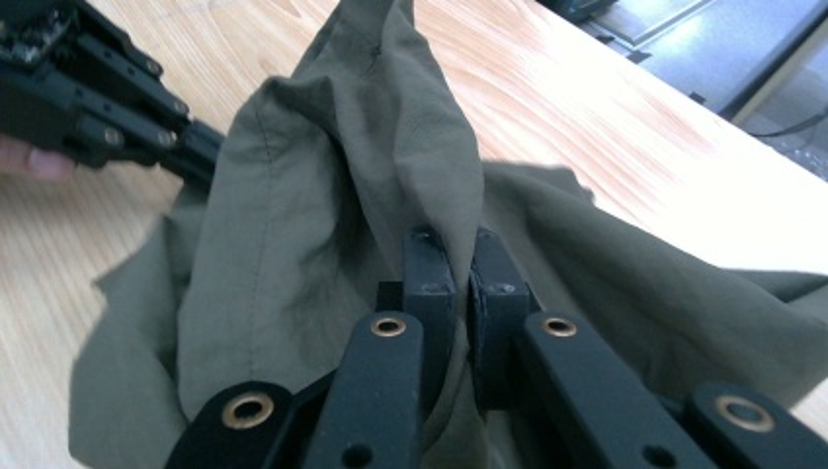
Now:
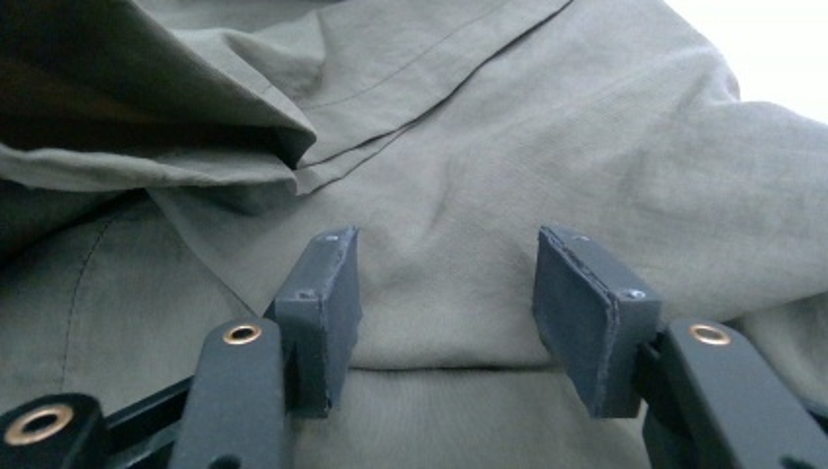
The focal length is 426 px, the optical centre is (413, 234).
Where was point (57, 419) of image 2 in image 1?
on the gripper
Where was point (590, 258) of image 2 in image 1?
moved
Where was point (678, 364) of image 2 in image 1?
on the gripper
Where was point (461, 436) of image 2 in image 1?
out of view
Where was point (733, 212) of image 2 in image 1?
out of view
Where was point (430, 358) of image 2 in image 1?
out of view
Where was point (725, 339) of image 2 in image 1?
on the gripper
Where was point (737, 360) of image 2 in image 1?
on the gripper
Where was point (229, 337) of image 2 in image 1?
on the gripper
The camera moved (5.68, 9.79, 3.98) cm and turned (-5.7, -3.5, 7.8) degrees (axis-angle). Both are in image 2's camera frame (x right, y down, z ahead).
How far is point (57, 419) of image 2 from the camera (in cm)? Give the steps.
In image 1: it moves with the camera, so can't triangulate
Depth by eye ≈ 5.4 cm
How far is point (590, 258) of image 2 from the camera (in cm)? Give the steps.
In image 1: it moved, so can't triangulate
Depth by eye ≈ 8.2 cm
